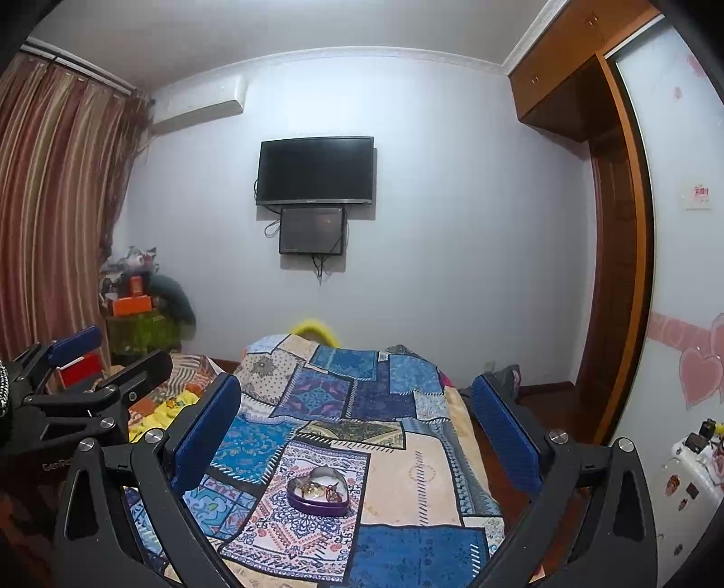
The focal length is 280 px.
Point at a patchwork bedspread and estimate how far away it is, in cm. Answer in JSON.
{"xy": [380, 417], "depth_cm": 76.9}
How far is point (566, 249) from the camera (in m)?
1.59
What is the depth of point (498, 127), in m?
1.50
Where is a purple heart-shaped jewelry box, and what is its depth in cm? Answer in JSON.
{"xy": [320, 493], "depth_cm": 37.5}
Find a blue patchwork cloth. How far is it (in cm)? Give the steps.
Pixel: (343, 362)
Edges: (311, 359), (376, 366)
Size in the image = √((376 − 311)² + (366 − 359)²) = 65 px
True size ≈ 25.2 cm
Depth = focal length × true size / size in the image = 280 × 25.2 / 65 = 108.6 cm
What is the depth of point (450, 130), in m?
1.54
